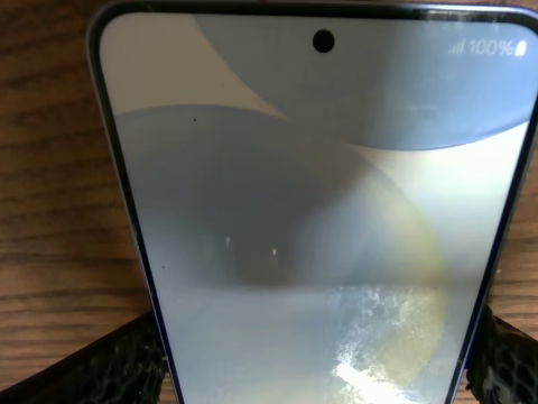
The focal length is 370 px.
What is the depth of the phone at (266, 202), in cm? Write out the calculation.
Physical size ≈ 7.9 cm
Endpoints: (126, 201), (515, 206)
Size in the image = sqrt((515 - 126)^2 + (206 - 201)^2) = 389 px
Depth = focal length * physical size / size in the image = 370 * 7.9 / 389 = 7.5 cm
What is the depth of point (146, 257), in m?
0.078
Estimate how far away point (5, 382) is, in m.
0.108
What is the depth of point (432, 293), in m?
0.083
